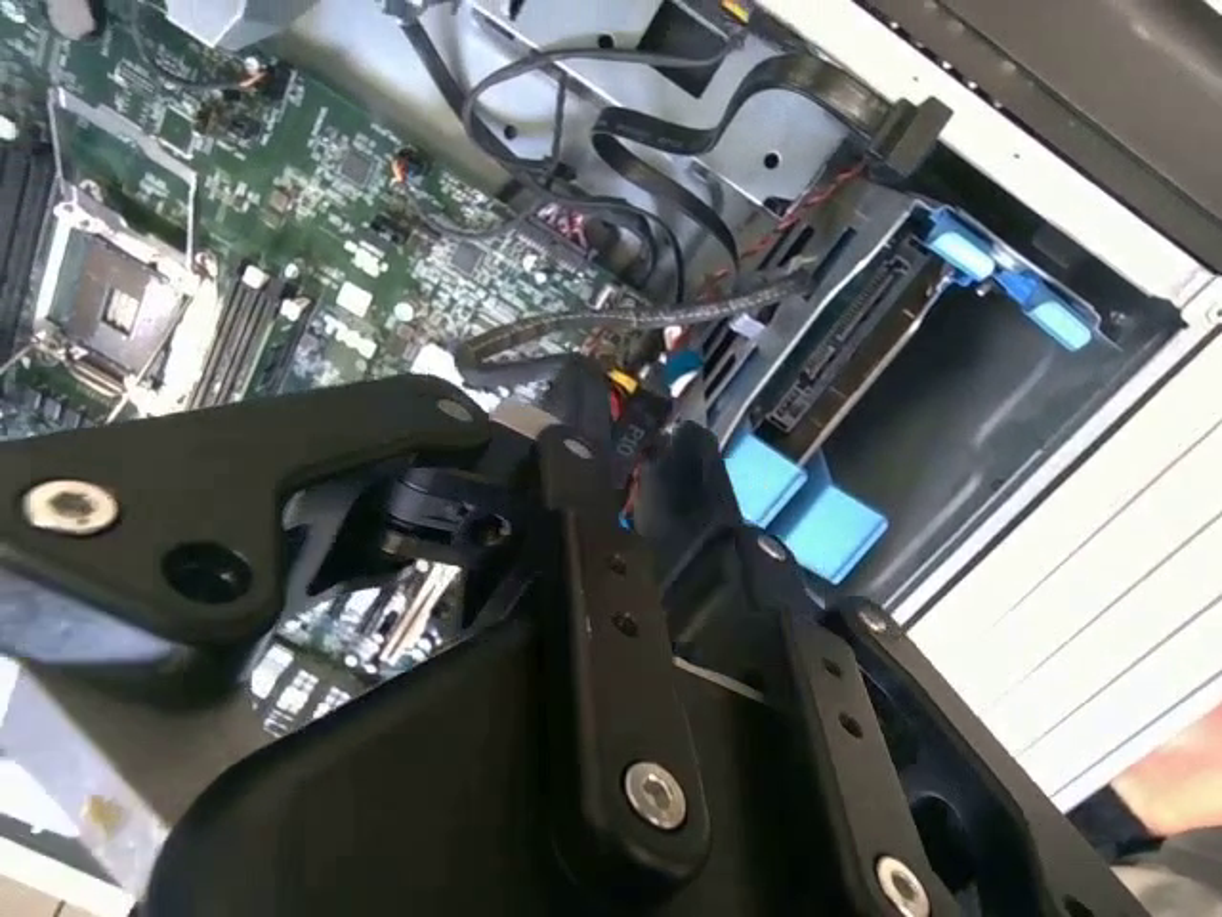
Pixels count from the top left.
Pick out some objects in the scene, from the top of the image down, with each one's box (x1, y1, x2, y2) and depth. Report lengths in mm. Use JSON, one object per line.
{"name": "green circuit board", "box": [0, 0, 617, 399], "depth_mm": 328}
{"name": "black cable", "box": [460, 32, 743, 300], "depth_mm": 316}
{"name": "black cable", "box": [590, 53, 888, 275], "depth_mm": 198}
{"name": "black cable", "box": [412, 78, 569, 241], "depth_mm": 325}

